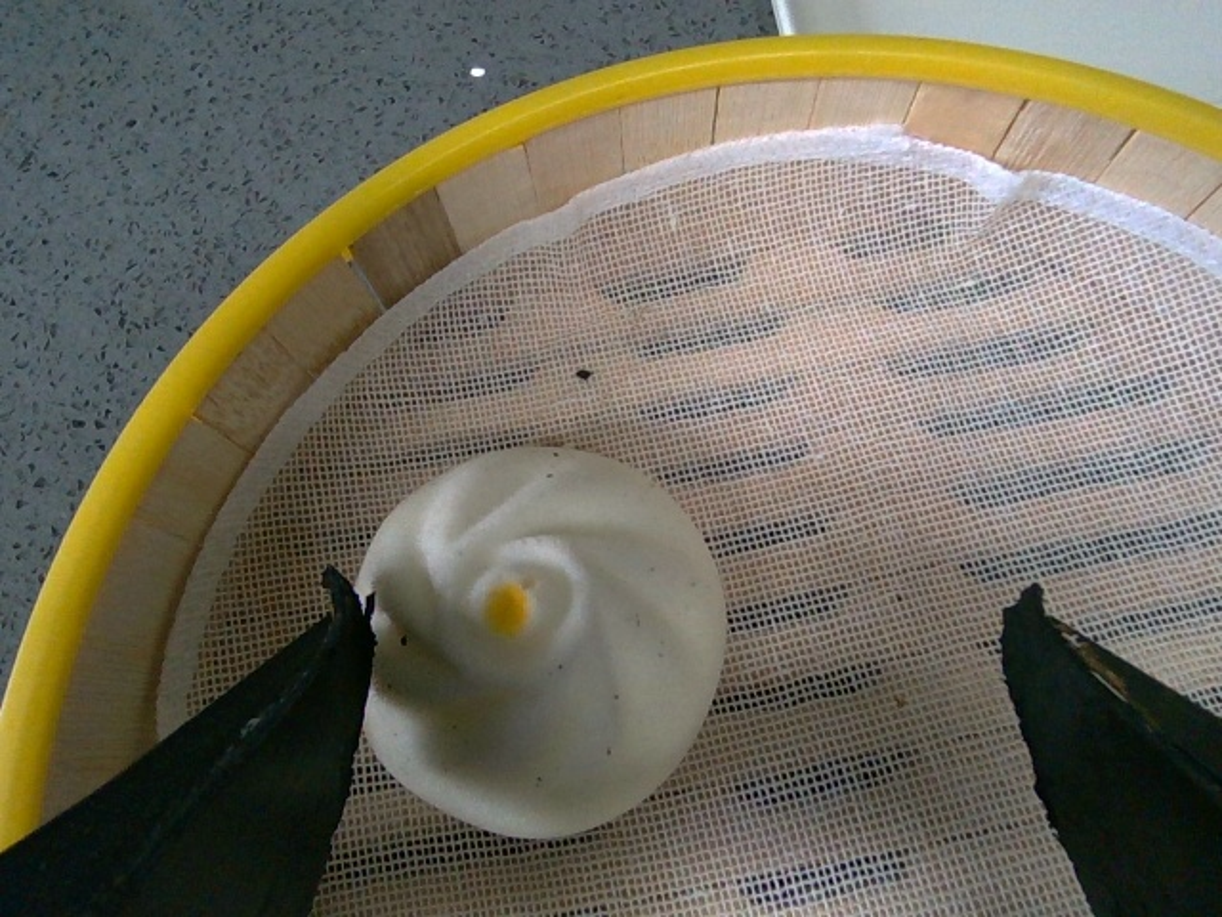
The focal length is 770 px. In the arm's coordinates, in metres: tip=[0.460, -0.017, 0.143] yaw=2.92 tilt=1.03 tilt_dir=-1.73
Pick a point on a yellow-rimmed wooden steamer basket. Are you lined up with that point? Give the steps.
Yellow-rimmed wooden steamer basket: at (79, 717)
Where the gripper would land if it went straight down: (676, 631)
Gap right in the picture ~ -0.079 m
Gap up in the picture ~ -0.012 m
Picture right, in the arm's axes = (cos(yaw), sin(yaw)) = (cos(2.92), sin(2.92)) = (-0.976, 0.220)
Picture up, in the arm's axes = (-sin(yaw), cos(yaw)) = (-0.220, -0.976)
Move = gap right * picture right + gap up * picture up = -0.079 * (-0.976, 0.220) + (-0.012) * (-0.220, -0.976) = (0.080, -0.006) m
New position = tip + move = (0.460, -0.017) + (0.080, -0.006) = (0.540, -0.023) m
Length of the move = sqrt(0.080**2 + (-0.006)**2) = 0.080 m
Lined up (within 0.02 m)? 0.080 >= 0.02, so no
